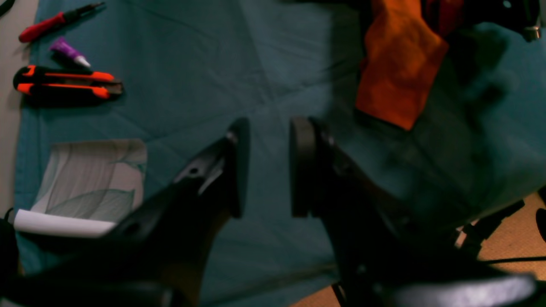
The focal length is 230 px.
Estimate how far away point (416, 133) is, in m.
0.22
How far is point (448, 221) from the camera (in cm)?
20.1
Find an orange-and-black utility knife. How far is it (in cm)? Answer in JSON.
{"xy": [56, 84], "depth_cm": 27.1}
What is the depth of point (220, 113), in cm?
25.7
